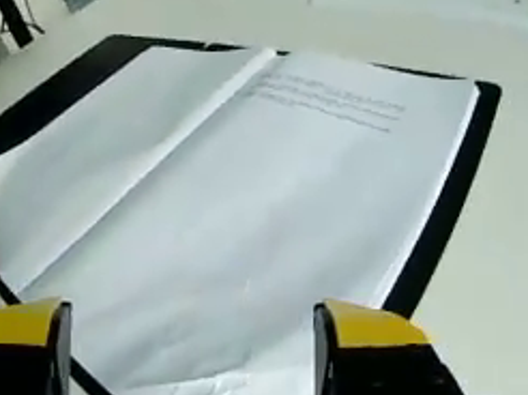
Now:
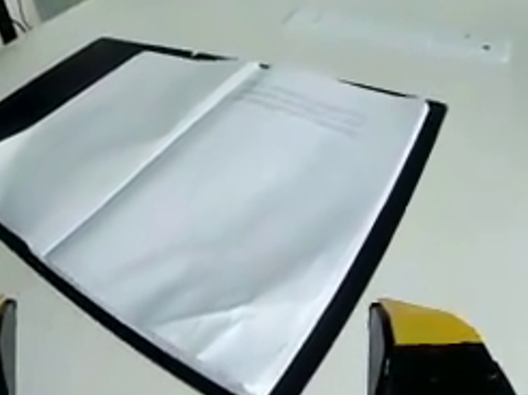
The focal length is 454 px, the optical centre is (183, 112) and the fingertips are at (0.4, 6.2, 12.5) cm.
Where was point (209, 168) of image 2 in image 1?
[211, 182]
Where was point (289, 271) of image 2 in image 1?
[295, 324]
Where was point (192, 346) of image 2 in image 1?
out of view
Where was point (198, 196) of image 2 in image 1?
[195, 219]
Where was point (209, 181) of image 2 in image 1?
[210, 198]
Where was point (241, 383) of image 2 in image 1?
out of view
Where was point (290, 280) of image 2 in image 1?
[296, 334]
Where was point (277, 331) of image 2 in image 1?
out of view
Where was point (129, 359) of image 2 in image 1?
out of view
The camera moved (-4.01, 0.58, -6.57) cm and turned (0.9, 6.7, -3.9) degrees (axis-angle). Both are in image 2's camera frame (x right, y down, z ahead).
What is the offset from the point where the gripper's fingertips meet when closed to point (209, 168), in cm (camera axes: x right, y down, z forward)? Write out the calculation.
Match in image 1: (211, 182)
Lens distortion: small
With the camera's turn undone = (211, 182) rotated by (-0.9, -6.7, 3.9) degrees = (153, 189)
Disparity in x = 153 - 209 = -56 px
Pixels from centre = 153 - 183 = -30 px
Depth = (focal length · move right - pixels from centre · move ahead) / disparity = (454 · (-4.01) - (-30) · (-6.57)) / (-56) = (-1820.54 - 197.1) / (-56) = -2017.64 / (-56) = 36.0 cm
Right of the camera = (x - centre x) · depth / focal length = (209 - 183) · 36.0 / 454 = 2.1 cm
Down from the camera = (y - centre y) · depth / focal length = (168 - 112) · 36.0 / 454 = 4.4 cm
Offset = (right, down, depth) - fingertips = (2.1, 4.4, 36.0) - (0.4, 6.2, 12.5) = (1.7, -1.8, 23.5) cm
Between the fingers? no
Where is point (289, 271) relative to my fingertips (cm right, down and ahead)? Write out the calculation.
Match in image 1: (295, 324)
Lens distortion: too large to triangulate
Depth by eye ≈ 25.9 cm
Right of the camera ≈ 6.5 cm
Down from the camera ≈ 9.7 cm
Offset = (right, down, depth) - fingertips = (6.5, 9.7, 25.9) - (0.4, 6.2, 12.5) = (6.1, 3.5, 13.4) cm
Between the fingers? no
